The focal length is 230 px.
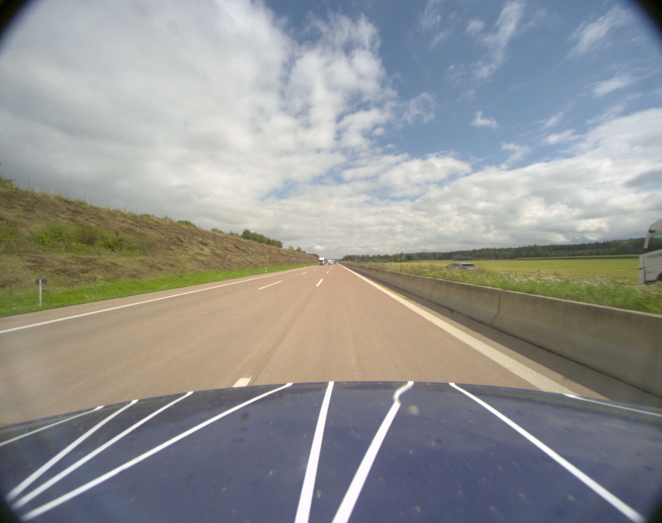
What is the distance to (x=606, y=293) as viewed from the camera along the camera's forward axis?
3.98 meters

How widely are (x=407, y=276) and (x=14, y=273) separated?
69.9 ft

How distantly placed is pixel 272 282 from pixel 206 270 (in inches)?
577

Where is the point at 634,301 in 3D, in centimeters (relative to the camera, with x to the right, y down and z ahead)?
(495, 65, 381)

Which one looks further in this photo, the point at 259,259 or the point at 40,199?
the point at 259,259

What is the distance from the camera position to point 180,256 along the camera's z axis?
2931 centimetres

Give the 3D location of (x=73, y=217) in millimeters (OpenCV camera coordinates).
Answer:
(-24508, -4196, 22514)

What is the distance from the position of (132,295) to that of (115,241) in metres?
10.9

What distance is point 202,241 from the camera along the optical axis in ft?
135

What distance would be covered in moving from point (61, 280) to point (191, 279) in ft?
34.0

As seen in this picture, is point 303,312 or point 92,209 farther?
point 92,209

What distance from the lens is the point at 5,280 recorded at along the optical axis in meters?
12.1

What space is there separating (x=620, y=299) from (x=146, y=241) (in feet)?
101

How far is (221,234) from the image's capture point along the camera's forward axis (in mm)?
58713

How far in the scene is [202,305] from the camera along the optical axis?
983cm

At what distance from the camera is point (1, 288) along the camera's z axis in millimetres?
11612

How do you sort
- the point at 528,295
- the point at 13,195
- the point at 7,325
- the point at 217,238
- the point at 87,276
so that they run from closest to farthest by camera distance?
the point at 528,295
the point at 7,325
the point at 87,276
the point at 13,195
the point at 217,238

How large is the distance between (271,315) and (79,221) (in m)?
26.4

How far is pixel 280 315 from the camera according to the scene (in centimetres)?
757

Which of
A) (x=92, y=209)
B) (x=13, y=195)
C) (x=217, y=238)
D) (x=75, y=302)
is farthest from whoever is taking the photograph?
(x=217, y=238)

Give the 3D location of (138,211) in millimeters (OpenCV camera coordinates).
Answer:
(-27760, -7114, 34044)

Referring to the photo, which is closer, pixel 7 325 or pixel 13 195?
pixel 7 325

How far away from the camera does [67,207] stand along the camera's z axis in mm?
23659
